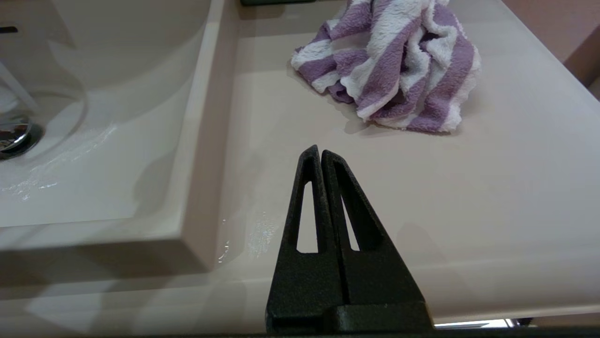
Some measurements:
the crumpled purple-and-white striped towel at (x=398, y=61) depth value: 238 millimeters
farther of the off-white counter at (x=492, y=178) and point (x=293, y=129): point (x=293, y=129)
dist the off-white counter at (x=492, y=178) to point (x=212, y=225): 221 millimeters
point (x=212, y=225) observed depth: 226 millimeters
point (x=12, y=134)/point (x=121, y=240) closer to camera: point (x=121, y=240)
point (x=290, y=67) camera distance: 332 millimeters
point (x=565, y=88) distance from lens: 287 millimeters
